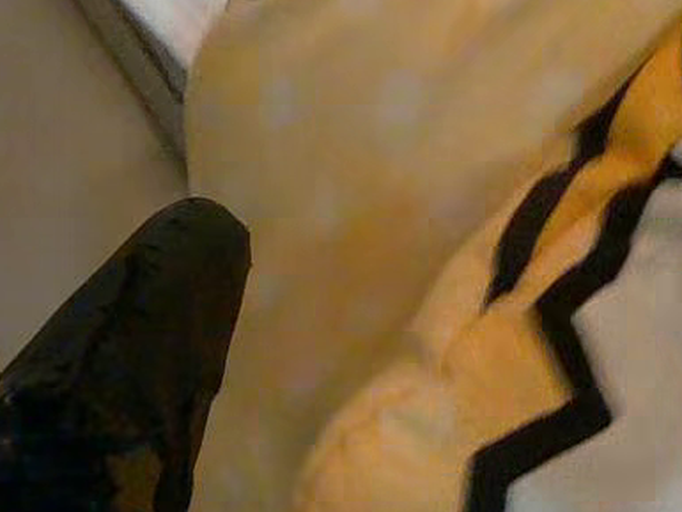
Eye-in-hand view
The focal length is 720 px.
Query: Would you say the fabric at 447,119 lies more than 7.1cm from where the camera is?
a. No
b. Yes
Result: b
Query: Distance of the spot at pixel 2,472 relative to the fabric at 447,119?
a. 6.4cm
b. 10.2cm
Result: b
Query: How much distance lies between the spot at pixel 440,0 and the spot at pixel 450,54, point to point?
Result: 1.1cm
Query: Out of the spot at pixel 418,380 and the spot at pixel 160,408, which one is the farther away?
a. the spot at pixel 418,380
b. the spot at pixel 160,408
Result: a
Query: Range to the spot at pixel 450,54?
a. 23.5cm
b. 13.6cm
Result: b
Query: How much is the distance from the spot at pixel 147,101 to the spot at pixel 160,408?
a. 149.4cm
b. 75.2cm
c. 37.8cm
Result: b
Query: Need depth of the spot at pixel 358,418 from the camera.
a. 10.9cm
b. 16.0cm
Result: a
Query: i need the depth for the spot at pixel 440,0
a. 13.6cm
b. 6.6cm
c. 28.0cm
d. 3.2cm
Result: a
